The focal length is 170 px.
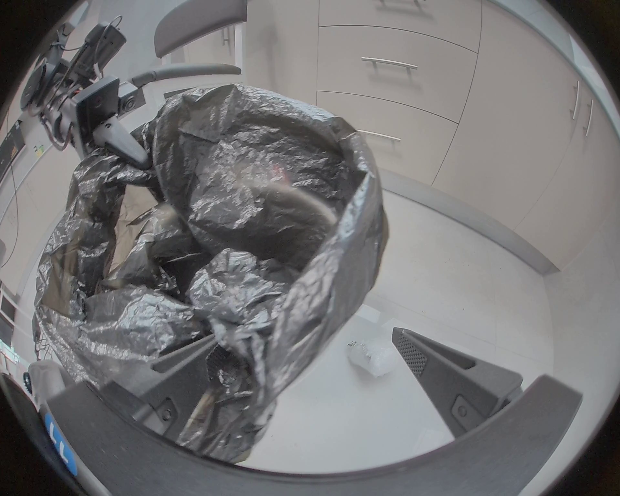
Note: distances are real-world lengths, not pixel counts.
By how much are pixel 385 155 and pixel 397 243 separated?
300mm

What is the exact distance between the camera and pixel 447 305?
1.118 ft

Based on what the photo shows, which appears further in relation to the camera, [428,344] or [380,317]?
[380,317]

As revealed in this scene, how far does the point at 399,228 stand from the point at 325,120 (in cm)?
50.4

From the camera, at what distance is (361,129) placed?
467mm

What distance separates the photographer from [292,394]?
0.792 ft

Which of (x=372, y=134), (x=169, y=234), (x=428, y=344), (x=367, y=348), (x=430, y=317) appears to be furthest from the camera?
(x=372, y=134)

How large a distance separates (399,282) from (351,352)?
21.1 cm

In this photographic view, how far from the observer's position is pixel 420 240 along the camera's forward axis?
472mm

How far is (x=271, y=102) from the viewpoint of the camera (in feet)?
0.311

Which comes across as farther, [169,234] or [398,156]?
[398,156]

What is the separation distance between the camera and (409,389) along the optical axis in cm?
23.7

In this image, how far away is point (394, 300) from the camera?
14.05 inches

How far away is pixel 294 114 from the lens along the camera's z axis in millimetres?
91

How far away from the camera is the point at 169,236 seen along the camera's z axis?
12.1cm

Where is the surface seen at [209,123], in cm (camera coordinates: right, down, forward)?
(-8.9, -10.9, 11.2)

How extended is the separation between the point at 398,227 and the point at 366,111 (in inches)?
15.15

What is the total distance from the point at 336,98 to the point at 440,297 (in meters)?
0.661

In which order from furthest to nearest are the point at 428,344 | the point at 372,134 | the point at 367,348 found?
the point at 372,134
the point at 367,348
the point at 428,344

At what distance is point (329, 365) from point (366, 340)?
88 millimetres

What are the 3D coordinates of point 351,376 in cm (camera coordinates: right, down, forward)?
(7.9, 24.3, 26.3)

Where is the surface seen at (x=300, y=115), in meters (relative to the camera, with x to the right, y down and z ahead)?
(-0.006, -0.085, 0.090)

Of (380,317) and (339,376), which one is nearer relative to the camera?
(339,376)
